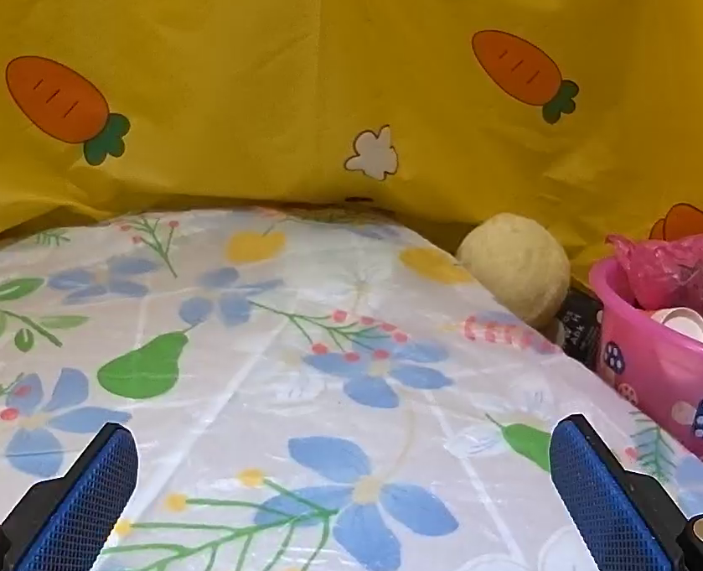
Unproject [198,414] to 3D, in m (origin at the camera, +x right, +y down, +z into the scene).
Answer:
(-0.096, 0.081, 0.303)

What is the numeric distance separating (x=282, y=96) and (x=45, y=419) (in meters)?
0.363

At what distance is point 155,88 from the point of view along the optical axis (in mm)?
484

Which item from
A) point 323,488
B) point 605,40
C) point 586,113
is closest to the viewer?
point 323,488

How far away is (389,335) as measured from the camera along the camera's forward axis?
1.328 feet

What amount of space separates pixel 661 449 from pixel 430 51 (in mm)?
495

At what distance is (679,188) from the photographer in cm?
55.6

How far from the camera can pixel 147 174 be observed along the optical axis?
53.3 centimetres

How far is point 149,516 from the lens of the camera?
0.740ft

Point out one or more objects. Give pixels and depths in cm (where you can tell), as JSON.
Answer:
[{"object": "cream-coloured ball", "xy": [513, 267], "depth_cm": 55.0}, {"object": "yellow carrot-print curtain", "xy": [350, 2], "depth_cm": 44.0}, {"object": "pink bucket", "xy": [701, 387], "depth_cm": 28.9}, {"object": "table", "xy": [266, 387], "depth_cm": 33.7}, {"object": "crumpled pink bag", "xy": [672, 267], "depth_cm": 35.0}, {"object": "white cup", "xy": [681, 326]}]

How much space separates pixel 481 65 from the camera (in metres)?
0.600

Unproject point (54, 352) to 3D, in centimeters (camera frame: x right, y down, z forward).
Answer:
(-22.8, 5.1, 34.2)

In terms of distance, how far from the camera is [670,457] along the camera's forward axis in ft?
0.944

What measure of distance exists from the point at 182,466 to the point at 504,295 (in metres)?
0.404

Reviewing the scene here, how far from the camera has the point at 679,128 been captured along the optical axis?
0.546m

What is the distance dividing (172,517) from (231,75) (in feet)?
1.318

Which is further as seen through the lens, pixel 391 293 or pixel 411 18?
pixel 411 18

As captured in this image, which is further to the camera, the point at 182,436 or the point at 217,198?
the point at 217,198
